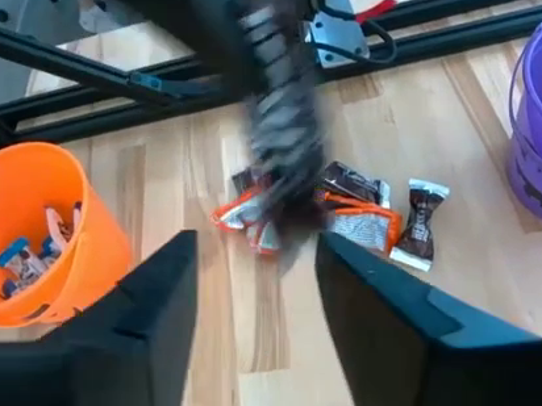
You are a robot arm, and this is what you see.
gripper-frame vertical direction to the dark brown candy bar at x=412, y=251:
down
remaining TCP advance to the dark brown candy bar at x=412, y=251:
8.0 inches
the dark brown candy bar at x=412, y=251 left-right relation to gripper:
right
